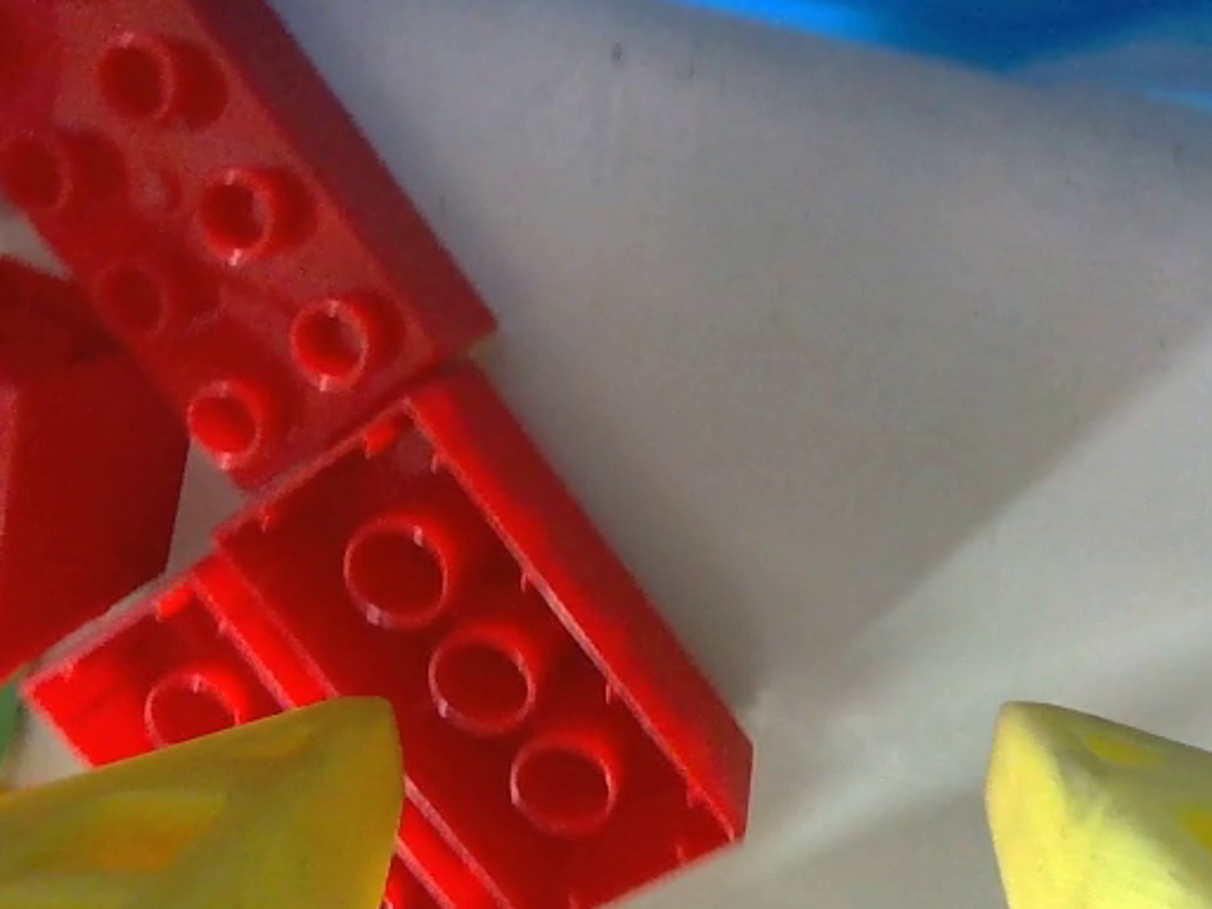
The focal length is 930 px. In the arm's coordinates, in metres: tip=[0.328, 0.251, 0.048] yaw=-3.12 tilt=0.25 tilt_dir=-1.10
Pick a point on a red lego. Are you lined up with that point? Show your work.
Red lego: at (117, 69)
Where the gripper would land: (722, 609)
Gap right in the image: about -0.062 m
Gap up in the image: about 0.067 m
Image right, in the arm's axes = (cos(yaw), sin(yaw)) = (cos(-3.12), sin(-3.12)) = (-1.000, -0.022)
Image up, in the arm's axes = (-sin(yaw), cos(yaw)) = (0.022, -1.000)
Move = gap right * image right + gap up * image up = -0.062 * (-1.000, -0.022) + 0.067 * (0.022, -1.000) = (0.063, -0.066) m
Goal = tip + move = (0.328, 0.251) + (0.063, -0.066) = (0.391, 0.185) m
Distance to move = sqrt(0.063^2 + (-0.066)^2) = 0.091 m
Lined up (within 0.02 m)? 0.091 >= 0.02, so no
